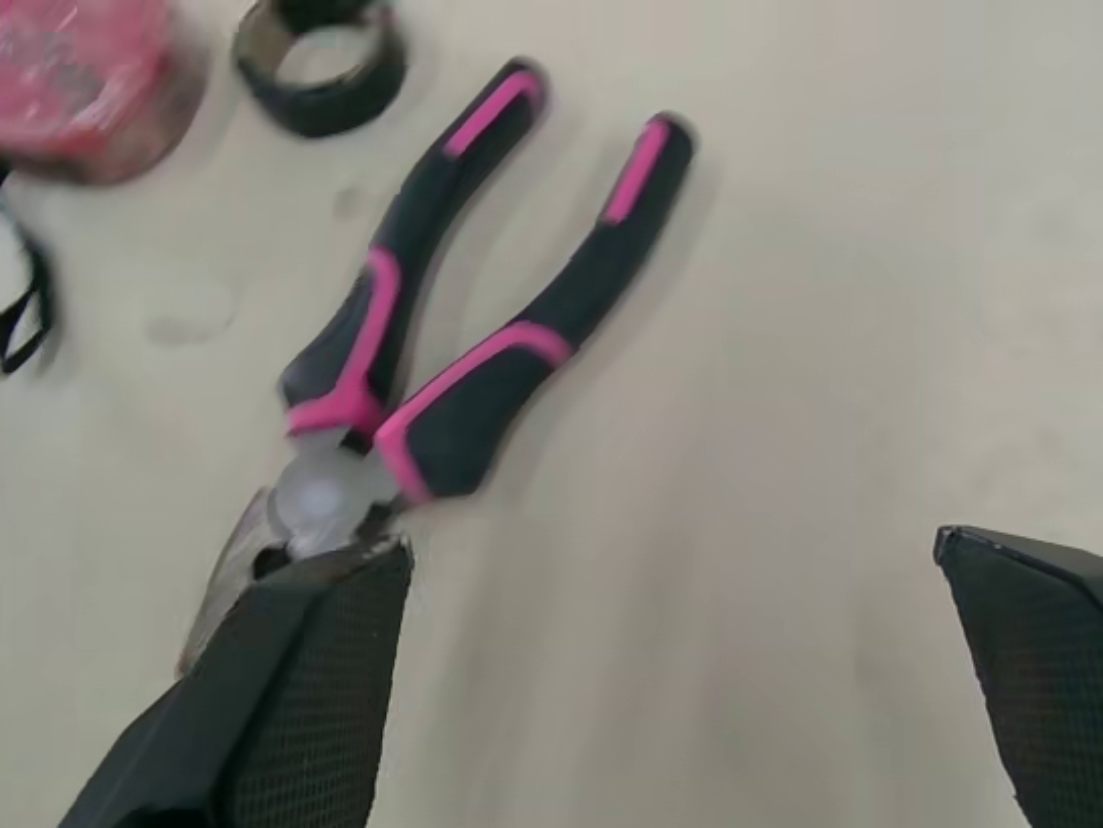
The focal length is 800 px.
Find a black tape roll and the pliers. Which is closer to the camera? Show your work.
Black tape roll: at (326, 110), depth ≈ 19.6 cm
Pliers: at (377, 456), depth ≈ 15.8 cm
Depths: 15.8 < 19.6
Answer: pliers
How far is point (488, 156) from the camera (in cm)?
18.0
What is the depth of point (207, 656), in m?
0.07
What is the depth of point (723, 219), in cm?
17.3
